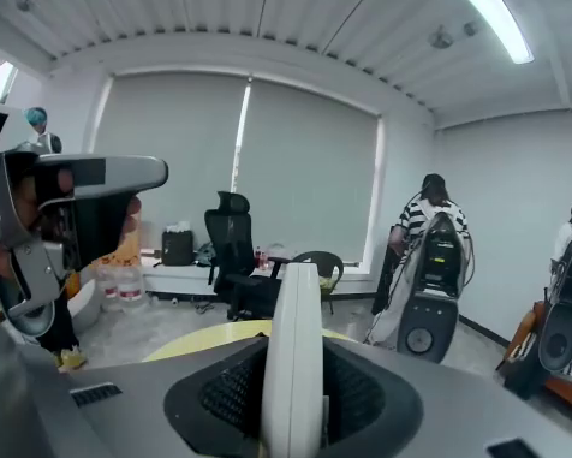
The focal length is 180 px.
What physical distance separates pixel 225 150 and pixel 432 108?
3190 mm

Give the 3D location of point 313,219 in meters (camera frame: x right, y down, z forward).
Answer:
(0.364, -0.132, 2.441)

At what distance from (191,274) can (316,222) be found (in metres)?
1.691

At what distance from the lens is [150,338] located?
1.212m

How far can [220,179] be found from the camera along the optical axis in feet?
7.034

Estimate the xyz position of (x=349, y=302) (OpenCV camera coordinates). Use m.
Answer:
(0.920, 1.061, 2.426)

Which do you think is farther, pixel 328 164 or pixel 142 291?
pixel 328 164

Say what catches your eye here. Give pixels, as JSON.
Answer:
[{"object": "remote", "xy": [297, 348]}]

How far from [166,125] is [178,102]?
0.319 m

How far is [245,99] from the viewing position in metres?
2.035

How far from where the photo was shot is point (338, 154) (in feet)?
7.771

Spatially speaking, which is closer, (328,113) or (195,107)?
(195,107)

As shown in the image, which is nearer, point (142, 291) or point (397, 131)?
point (142, 291)

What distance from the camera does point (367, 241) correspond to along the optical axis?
263.6 cm

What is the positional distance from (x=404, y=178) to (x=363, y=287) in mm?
1789

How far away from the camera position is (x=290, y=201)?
234.5cm

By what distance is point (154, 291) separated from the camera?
176.7 cm

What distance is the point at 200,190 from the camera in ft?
6.919
